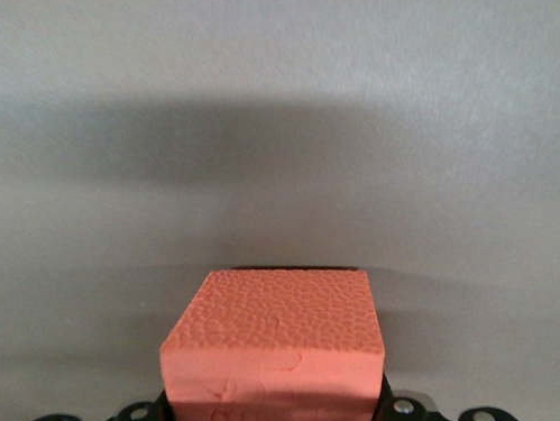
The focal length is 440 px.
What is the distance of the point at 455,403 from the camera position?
0.578ft

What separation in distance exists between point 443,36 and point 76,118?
13.6 cm

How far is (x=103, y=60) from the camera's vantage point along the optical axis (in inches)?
6.33

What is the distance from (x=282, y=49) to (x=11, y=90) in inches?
4.00

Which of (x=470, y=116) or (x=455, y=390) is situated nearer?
(x=470, y=116)

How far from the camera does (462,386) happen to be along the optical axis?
0.174 meters

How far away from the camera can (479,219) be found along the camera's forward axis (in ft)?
0.518

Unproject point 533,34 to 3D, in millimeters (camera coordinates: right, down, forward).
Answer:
(87, -60, 142)

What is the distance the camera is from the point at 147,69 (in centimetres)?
16.0

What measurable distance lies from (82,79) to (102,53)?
1.2 cm

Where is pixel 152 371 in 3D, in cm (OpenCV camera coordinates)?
(-5.4, 6.8, 18.8)

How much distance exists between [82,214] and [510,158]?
16.4 centimetres

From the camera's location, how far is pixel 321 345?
115mm

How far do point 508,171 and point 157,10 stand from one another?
0.138 m

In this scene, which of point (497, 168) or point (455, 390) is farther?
point (455, 390)

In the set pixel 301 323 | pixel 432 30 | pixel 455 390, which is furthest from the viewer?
pixel 455 390

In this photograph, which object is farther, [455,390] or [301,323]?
[455,390]

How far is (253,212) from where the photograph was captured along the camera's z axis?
6.59 inches

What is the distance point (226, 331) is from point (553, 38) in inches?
5.67

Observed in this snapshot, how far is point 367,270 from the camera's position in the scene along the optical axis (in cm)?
16.7

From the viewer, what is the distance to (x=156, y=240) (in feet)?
0.572

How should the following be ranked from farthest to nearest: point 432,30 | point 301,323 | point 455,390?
point 455,390, point 432,30, point 301,323

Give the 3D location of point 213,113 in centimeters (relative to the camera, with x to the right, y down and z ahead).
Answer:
(-2.4, -3.5, 16.1)
